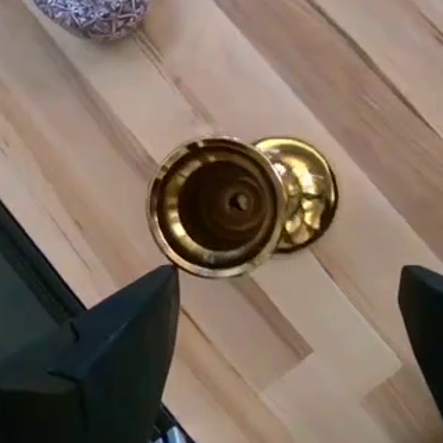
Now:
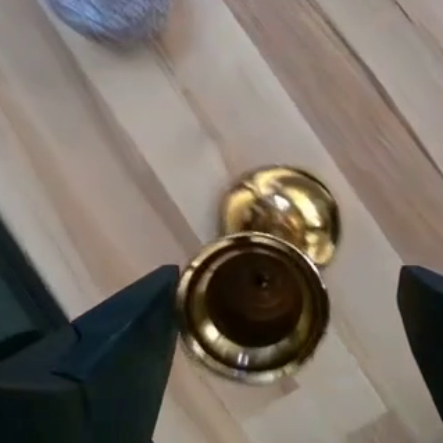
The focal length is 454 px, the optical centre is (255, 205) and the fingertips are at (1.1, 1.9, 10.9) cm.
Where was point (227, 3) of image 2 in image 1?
out of view
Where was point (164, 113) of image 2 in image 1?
[157, 101]
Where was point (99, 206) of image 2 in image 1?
[104, 197]
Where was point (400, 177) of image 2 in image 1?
[388, 132]
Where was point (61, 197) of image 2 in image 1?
[69, 193]
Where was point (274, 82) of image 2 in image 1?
[258, 59]
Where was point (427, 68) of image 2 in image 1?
[402, 26]
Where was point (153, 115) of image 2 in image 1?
[146, 103]
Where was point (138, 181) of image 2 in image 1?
[139, 169]
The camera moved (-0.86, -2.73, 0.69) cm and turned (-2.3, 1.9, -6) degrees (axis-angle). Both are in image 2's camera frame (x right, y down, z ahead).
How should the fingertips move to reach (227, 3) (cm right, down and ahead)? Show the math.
Same point in image 1: out of view, so can't triangulate
Estimated depth ≈ 25.4 cm
Right of the camera = (x − centre x) × depth / focal length = (227 − 255) × 25.4 / 454 = -1.6 cm
Down from the camera = (y − centre y) × depth / focal length = (3 − 205) × 25.4 / 454 = -11.3 cm
From the fingertips = (right, down, depth) − fingertips = (-1.6, -11.3, 25.4) − (1.1, 1.9, 10.9) = (-2.7, -13.2, 14.5) cm
Between the fingers? no
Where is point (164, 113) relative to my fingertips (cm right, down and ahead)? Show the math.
Same point in image 1: (157, 101)
Lens distortion: small
Corrected for the turn = (157, 101) rotated by (2.3, -1.9, 6) degrees = (153, 70)
Disparity in y = 70 − 113 = -43 px
Pixels from centre = 70 − 205 = -135 px
Depth = (focal length × move down − pixels from centre × move ahead) / disparity = (454 × (-2.73) − (-135) × 0.69) / (-43) = (-1239.42 − (-93.15)) / (-43) = -1146.27 / (-43) = 26.7 cm
Right of the camera = (x − centre x) × depth / focal length = (164 − 255) × 26.7 / 454 = -5.4 cm
Down from the camera = (y − centre y) × depth / focal length = (113 − 205) × 26.7 / 454 = -5.4 cm
From the fingertips = (right, down, depth) − fingertips = (-5.4, -5.4, 26.7) − (1.1, 1.9, 10.9) = (-6.5, -7.3, 15.8) cm
Between the fingers? no
